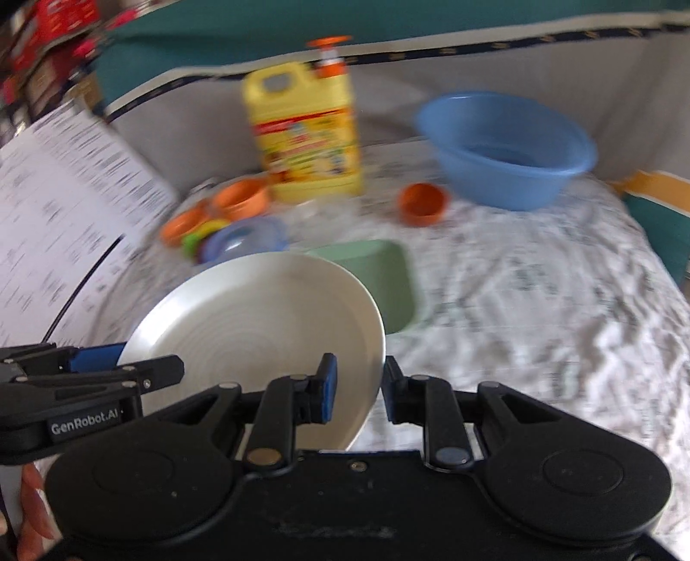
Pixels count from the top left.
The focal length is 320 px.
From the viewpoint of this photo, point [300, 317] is 19 cm away.
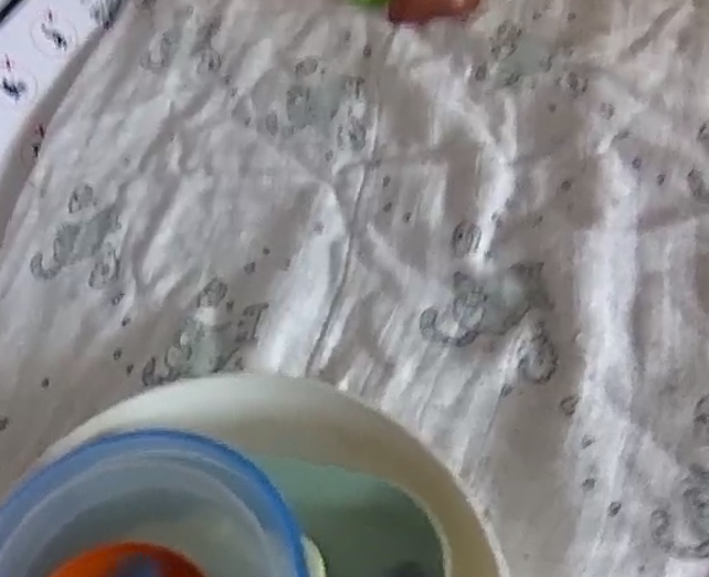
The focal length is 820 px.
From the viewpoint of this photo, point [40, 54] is 46 cm away.
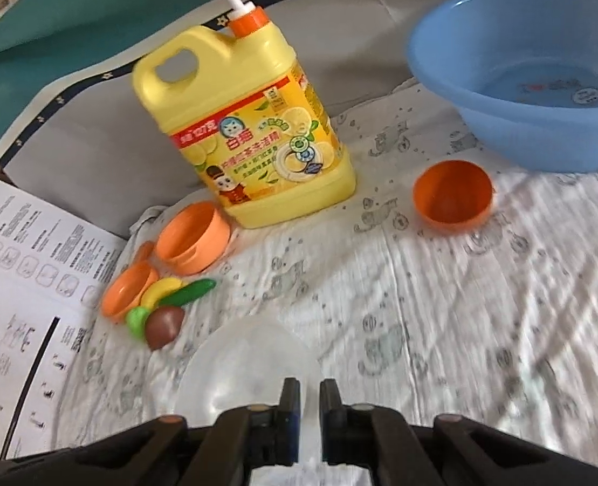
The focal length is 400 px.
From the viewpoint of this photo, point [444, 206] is 33 cm away.
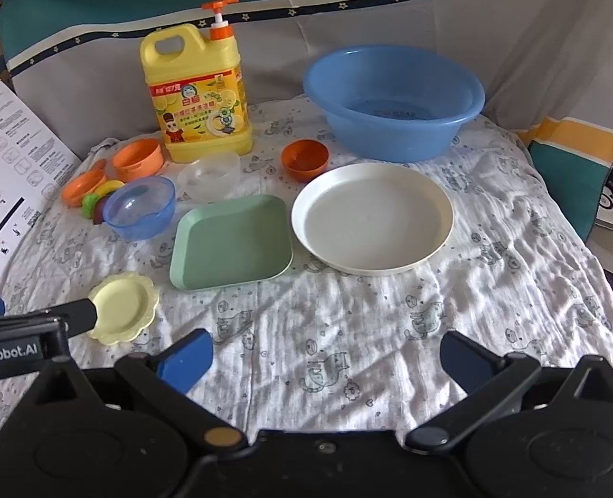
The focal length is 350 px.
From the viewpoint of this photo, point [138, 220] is 47 cm away.
